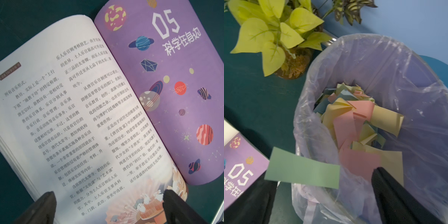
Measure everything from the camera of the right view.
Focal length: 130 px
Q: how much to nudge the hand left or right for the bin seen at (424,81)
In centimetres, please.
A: Around 18.1 cm to the right.
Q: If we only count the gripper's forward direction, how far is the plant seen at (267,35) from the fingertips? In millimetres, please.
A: Something like 155 mm.
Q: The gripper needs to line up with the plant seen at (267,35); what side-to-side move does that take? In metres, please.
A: 0.086 m to the left to line up with the plant seen at (267,35).
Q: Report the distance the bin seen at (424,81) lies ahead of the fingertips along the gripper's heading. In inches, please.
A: Roughly 6.2 in ahead of the tips.
